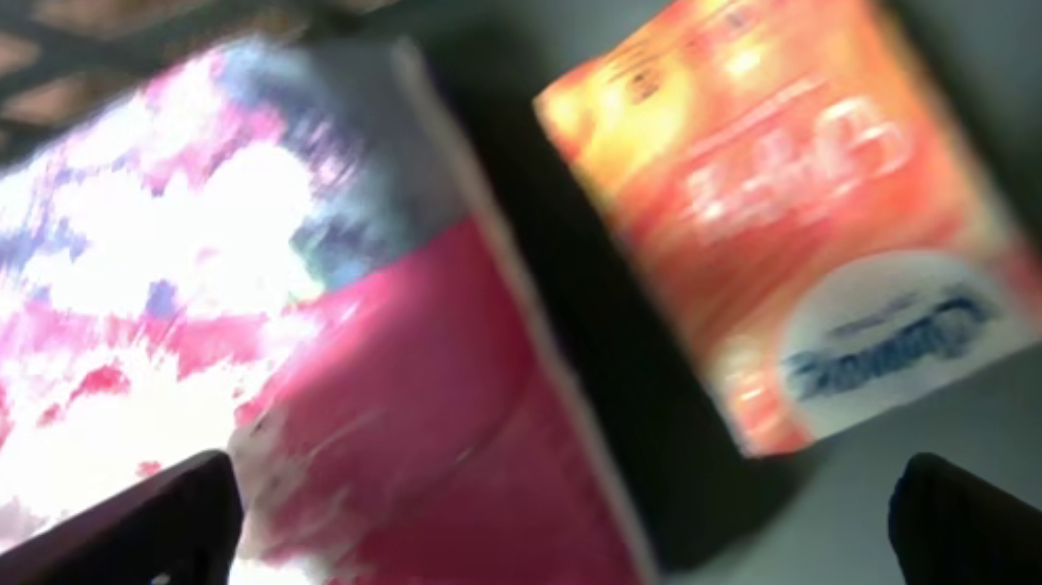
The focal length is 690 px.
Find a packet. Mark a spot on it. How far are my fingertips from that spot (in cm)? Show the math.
Where the fingertips would meet: pixel (555, 491), depth ≈ 9.5 cm
Packet: pixel (756, 139), depth ≈ 10.4 cm
Ahead = object depth - fingertip depth = 10.4 - 9.5 = 0.9 cm
Right of the fingertips ≈ 3.0 cm
Down from the fingertips ≈ -5.0 cm
Straight-line distance = √(ahead² + right² + down²) = √(0.9² + 3.0² + (-5.0)²) = 5.9 cm
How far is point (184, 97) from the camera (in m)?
0.10
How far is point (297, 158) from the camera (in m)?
0.10
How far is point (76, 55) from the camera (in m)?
0.12
